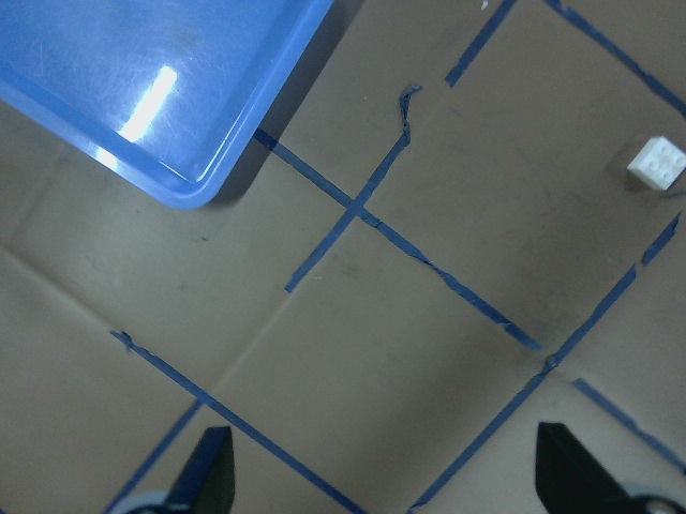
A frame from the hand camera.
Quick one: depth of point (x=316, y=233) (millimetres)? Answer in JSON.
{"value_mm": 461}

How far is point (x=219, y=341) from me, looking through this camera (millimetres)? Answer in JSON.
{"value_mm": 484}

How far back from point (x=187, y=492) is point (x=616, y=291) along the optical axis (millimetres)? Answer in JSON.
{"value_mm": 344}

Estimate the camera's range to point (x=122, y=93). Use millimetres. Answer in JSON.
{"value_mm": 451}

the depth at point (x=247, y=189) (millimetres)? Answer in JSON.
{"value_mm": 458}

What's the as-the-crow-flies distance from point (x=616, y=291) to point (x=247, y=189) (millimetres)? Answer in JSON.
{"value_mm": 351}

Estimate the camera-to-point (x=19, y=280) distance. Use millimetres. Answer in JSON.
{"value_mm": 486}

